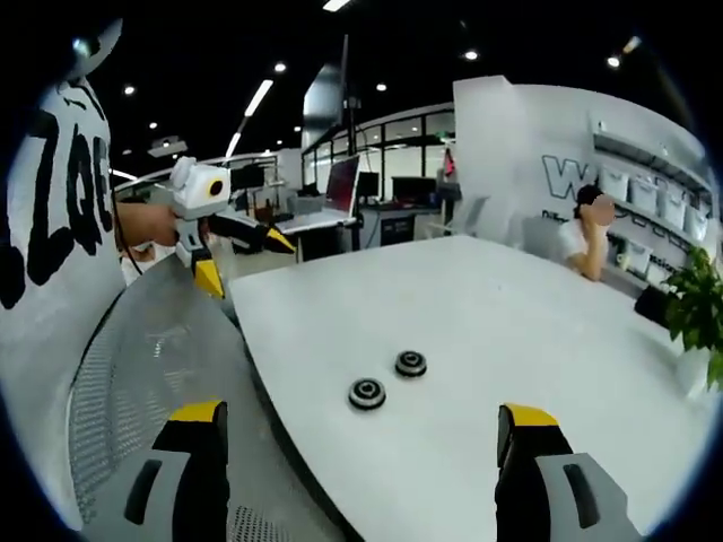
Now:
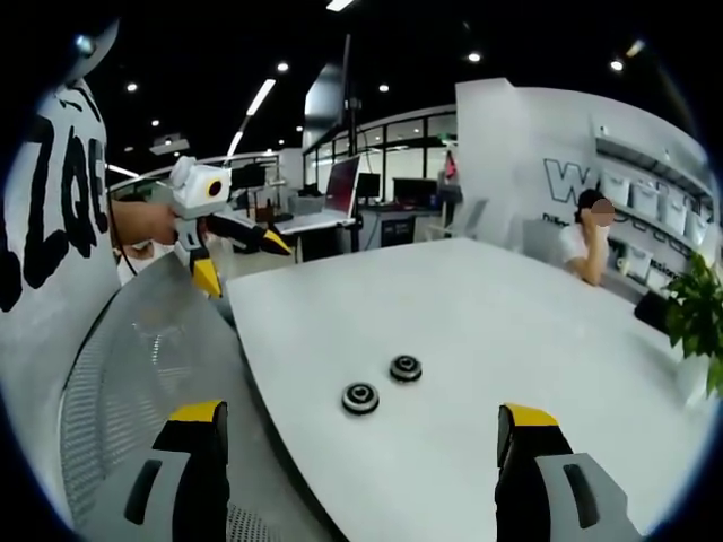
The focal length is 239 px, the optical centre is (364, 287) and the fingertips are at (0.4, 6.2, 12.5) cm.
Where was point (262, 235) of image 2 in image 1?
[265, 234]
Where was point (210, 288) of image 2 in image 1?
[212, 289]
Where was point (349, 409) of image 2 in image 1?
[356, 404]
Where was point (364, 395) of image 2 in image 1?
[371, 391]
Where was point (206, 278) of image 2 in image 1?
[208, 279]
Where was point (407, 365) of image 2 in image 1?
[412, 360]
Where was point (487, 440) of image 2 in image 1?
[488, 439]
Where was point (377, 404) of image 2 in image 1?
[384, 400]
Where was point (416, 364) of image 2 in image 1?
[421, 359]
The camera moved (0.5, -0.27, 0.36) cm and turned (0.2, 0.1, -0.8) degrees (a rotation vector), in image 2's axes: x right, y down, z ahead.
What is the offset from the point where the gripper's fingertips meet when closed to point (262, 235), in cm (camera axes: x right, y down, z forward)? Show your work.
Same point in image 1: (265, 234)
Lens distortion: small
Corrected for the turn = (265, 234) rotated by (-0.2, -0.1, 0.8) degrees = (265, 233)
Parallax in x = 265 - 262 = 3 px, too small to triangulate
Depth by eye ≈ 29.8 cm
Right of the camera ≈ -13.8 cm
Down from the camera ≈ -7.0 cm
From the fingertips = (right, down, depth) - fingertips = (-13.8, -7.0, 29.8) - (0.4, 6.2, 12.5) = (-14.2, -13.2, 17.3) cm
Would closing now pinch that exact spot? no
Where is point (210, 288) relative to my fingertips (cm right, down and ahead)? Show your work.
Same point in image 1: (212, 289)
Lens distortion: too large to triangulate
Depth by eye ≈ 22.7 cm
Right of the camera ≈ -17.1 cm
Down from the camera ≈ 0.1 cm
From the fingertips = (right, down, depth) - fingertips = (-17.1, 0.1, 22.7) - (0.4, 6.2, 12.5) = (-17.5, -6.1, 10.2) cm
Would closing now pinch that exact spot? no
